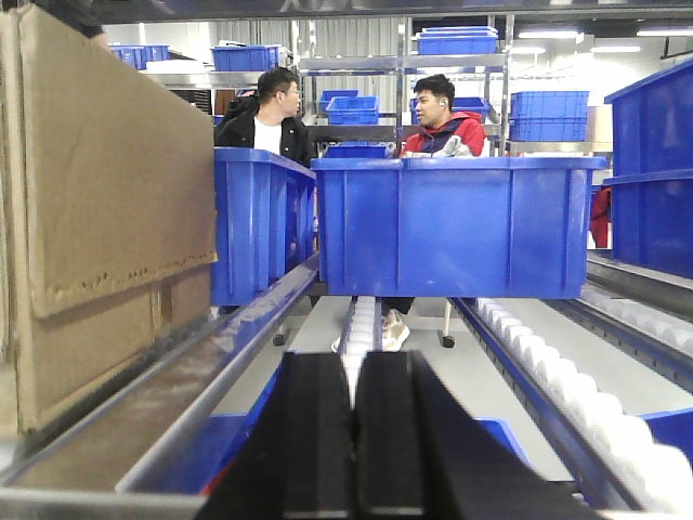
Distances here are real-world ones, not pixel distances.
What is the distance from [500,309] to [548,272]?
0.381 ft

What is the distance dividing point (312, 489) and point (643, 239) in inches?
36.33

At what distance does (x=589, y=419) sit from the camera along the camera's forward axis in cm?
31.7

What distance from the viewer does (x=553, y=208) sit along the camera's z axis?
65.4cm

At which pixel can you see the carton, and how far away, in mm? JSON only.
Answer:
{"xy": [109, 194], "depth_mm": 342}

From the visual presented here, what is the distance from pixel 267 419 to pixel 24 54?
0.811ft

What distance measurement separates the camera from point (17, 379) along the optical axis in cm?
26.7

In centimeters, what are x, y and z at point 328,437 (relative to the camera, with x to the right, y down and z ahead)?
(-0.3, 3.1, 8.6)

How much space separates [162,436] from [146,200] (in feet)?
0.658

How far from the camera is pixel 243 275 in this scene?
63.0 cm

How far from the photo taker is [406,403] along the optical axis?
9.8 centimetres

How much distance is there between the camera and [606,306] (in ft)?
2.046

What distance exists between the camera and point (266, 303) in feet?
1.774

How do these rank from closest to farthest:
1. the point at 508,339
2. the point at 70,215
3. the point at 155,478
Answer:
the point at 155,478 < the point at 70,215 < the point at 508,339

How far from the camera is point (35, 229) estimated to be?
0.263 meters

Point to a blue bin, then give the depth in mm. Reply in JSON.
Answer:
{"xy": [455, 226], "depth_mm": 665}

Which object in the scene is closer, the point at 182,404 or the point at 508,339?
the point at 182,404

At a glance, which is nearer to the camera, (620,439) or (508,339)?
(620,439)

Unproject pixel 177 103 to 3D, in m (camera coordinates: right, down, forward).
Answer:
(-0.147, -0.121, 0.470)
